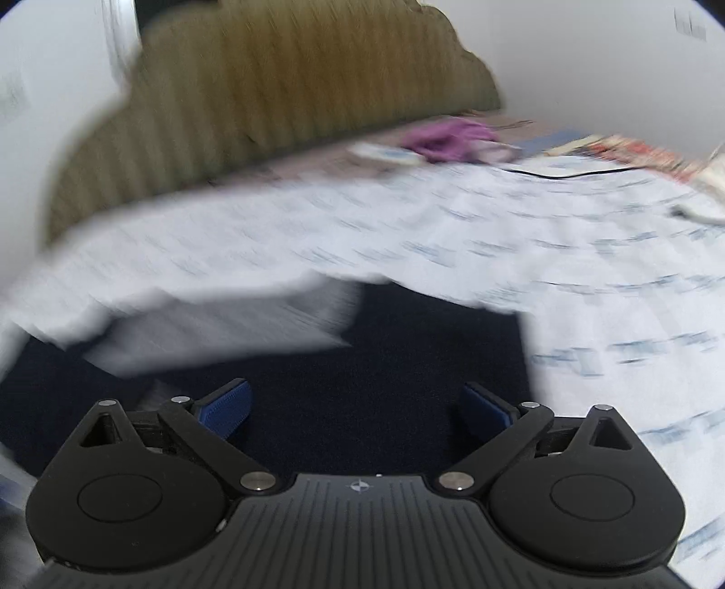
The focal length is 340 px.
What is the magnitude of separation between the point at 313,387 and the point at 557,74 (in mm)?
1888

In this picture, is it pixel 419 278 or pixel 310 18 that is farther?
pixel 310 18

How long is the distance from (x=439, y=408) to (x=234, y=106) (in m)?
0.98

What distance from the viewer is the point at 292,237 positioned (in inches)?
13.72

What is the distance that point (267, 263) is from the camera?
0.31 meters

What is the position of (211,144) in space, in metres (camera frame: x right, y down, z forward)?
(-0.422, -0.456, 0.814)

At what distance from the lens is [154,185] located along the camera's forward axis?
0.76 meters

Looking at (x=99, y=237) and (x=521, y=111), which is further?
(x=521, y=111)

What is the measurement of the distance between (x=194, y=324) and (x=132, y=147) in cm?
76.7

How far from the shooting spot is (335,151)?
90.8 cm

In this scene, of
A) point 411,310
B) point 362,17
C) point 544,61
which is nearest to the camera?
point 411,310

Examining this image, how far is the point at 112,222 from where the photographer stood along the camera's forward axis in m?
0.53

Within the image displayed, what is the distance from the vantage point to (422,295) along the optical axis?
0.24m

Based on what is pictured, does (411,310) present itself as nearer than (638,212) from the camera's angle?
Yes

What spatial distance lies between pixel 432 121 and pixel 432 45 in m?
0.38

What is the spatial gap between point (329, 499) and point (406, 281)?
0.718ft

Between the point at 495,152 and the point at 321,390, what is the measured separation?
64.9 cm

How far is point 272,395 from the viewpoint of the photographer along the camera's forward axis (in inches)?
7.28

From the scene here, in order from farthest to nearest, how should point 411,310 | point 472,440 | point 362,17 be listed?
point 362,17 > point 411,310 > point 472,440

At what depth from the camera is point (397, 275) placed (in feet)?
0.88

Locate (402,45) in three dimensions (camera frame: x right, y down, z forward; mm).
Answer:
(166, -1015, 1025)

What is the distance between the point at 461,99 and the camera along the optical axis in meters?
1.34

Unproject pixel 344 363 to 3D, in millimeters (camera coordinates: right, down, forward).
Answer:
(-9, 35, 199)
